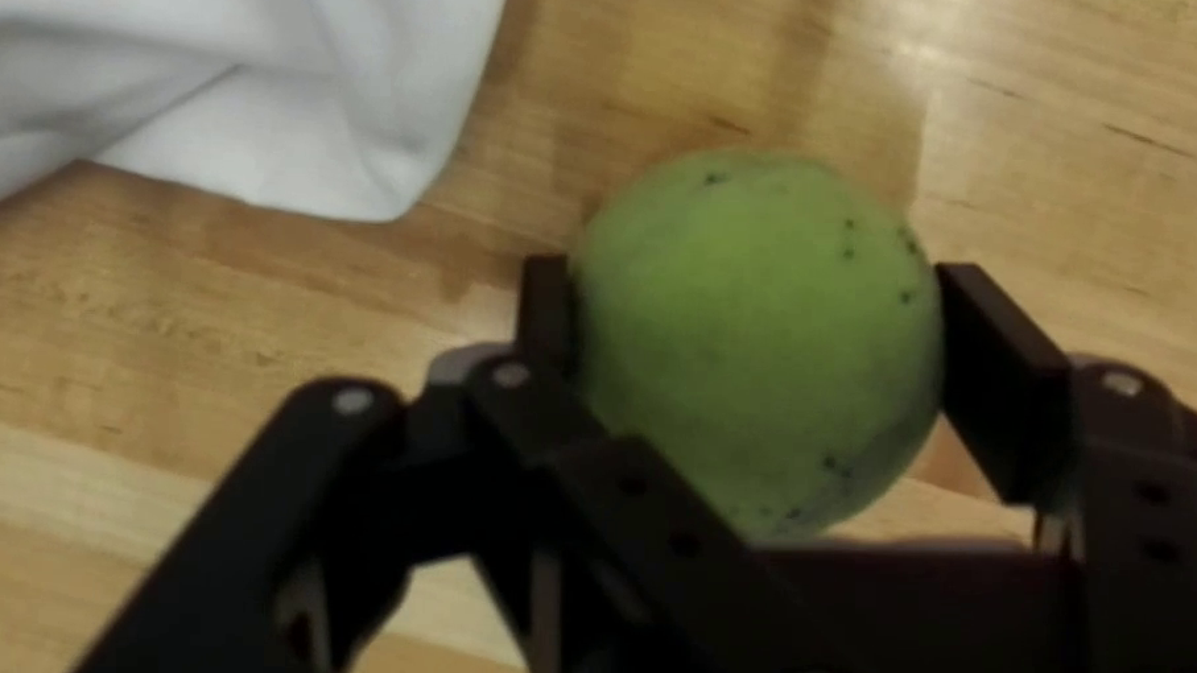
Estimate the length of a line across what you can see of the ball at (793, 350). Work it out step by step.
Physical size ≈ 6.1 cm
Edge pixels: (608, 202), (917, 450)
Apparent size = sqrt((917 - 608)^2 + (450 - 202)^2) = 396 px
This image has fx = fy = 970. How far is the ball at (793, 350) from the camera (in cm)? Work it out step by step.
Depth = focal length * physical size / apparent size = 970 * 6.1 / 396 = 14.9 cm
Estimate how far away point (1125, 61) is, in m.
0.181
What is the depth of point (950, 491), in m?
0.214
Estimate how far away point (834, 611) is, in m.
0.085
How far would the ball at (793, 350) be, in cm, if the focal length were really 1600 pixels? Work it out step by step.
Depth = focal length * physical size / apparent size = 1600 * 6.1 / 396 = 24.6 cm
